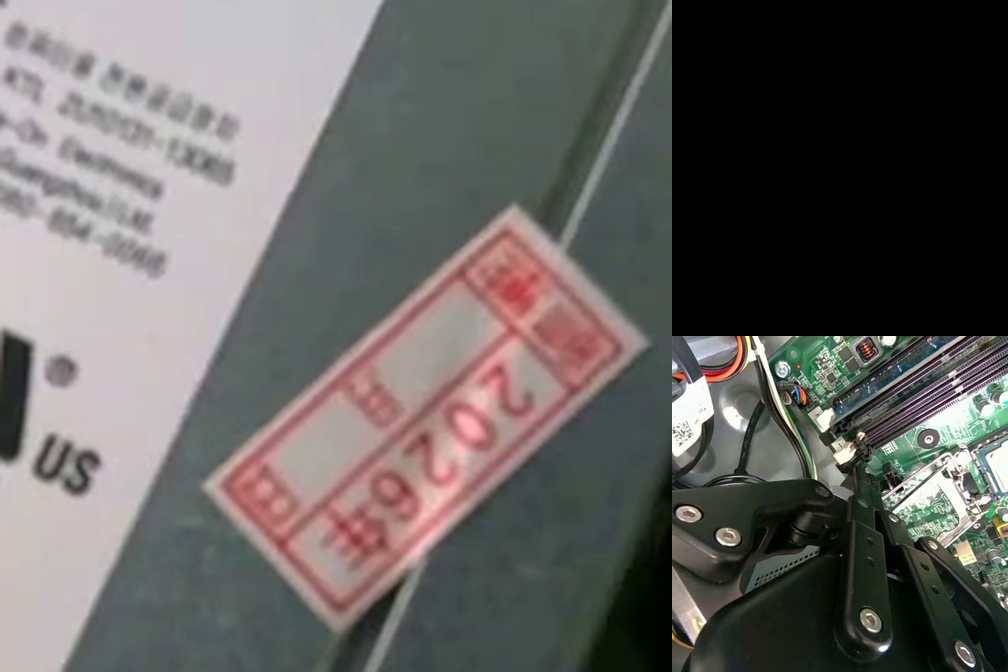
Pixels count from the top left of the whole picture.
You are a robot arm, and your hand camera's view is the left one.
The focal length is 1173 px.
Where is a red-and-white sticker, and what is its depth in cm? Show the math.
Location: (425, 417)
Edge pixels: (270, 560), (581, 273)
Size in the image = √((581 − 270)² + (560 − 273)²) = 423 px
Actual size ≈ 1.5 cm
Depth = focal length × actual size / size in the image = 1173 × 1.5 / 423 = 4.2 cm
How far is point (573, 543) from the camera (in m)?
0.04
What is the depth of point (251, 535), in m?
0.04
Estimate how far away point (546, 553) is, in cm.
4.0
